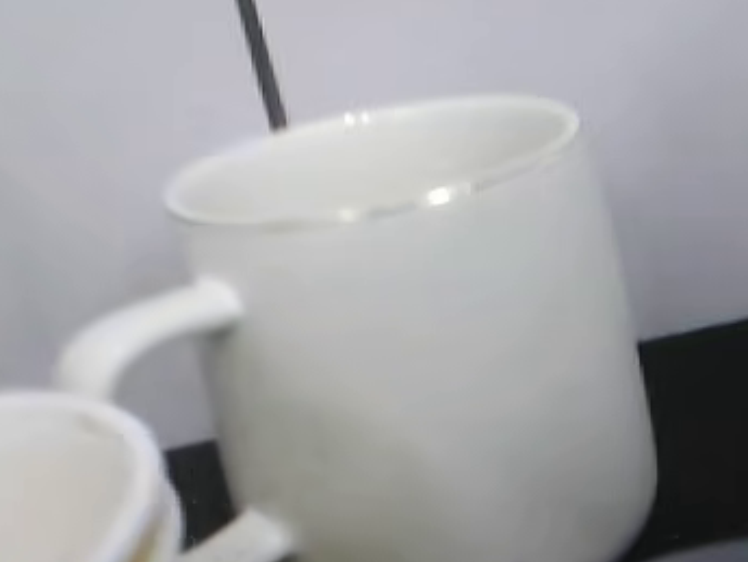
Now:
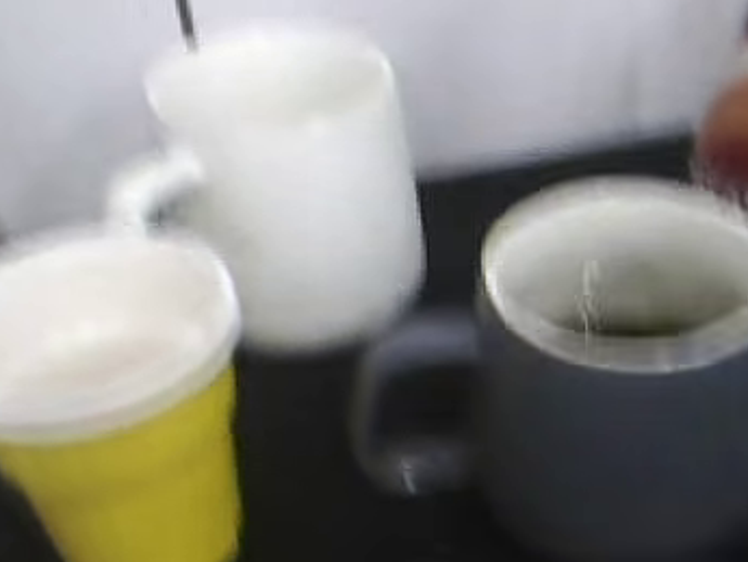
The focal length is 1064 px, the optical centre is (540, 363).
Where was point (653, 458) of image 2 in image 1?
out of view
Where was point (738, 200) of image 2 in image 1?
out of view
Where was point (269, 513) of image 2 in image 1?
out of view
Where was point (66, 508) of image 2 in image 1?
out of view
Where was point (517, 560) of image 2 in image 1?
out of view
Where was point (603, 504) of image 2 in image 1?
out of view
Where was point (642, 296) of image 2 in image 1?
out of view
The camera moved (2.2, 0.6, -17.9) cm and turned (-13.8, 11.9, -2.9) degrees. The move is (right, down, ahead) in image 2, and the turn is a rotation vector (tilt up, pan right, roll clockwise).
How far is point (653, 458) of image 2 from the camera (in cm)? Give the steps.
In image 1: out of view, so can't triangulate
Depth ≈ 26.5 cm
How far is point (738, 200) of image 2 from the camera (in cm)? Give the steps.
In image 1: out of view, so can't triangulate
Depth ≈ 35.1 cm
